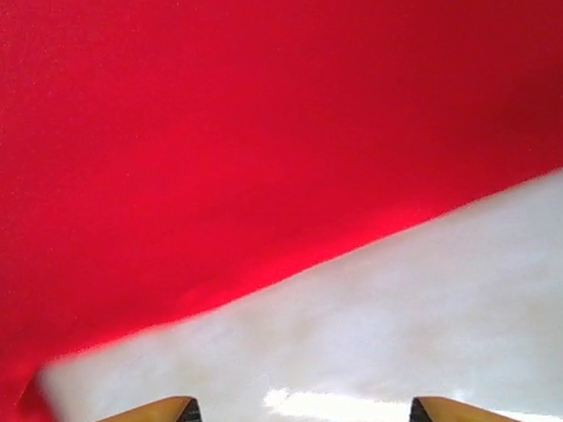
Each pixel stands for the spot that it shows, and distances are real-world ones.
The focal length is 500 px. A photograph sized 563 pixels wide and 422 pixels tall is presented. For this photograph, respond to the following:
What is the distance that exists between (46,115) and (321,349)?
17.6 cm

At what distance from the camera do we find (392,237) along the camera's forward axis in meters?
0.18

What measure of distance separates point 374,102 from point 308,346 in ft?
0.33

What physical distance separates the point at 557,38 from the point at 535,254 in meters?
0.07

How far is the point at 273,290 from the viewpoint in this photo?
0.684ft

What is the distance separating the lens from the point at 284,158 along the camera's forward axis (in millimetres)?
194

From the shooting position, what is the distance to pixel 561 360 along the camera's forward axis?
15.8 cm

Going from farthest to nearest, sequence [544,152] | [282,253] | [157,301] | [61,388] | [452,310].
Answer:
[61,388] > [157,301] > [282,253] > [452,310] > [544,152]

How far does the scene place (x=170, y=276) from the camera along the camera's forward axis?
0.754 ft

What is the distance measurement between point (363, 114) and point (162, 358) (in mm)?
152

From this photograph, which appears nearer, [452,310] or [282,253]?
[452,310]

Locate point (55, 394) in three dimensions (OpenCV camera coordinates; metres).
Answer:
(-0.130, 0.106, 0.288)

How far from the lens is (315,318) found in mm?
201

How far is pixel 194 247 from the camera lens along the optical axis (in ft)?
0.73

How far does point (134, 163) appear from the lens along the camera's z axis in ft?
0.76

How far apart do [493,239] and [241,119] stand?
0.10 m

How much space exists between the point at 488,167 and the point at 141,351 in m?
0.18

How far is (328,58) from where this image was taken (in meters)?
0.18

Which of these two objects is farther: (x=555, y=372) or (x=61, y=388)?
(x=61, y=388)

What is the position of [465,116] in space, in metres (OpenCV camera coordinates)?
(0.060, -0.031, 0.162)

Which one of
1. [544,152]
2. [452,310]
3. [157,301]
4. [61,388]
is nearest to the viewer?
[544,152]

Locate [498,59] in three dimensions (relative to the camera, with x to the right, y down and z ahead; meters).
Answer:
(0.068, -0.048, 0.156)

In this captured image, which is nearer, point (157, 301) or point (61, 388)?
point (157, 301)
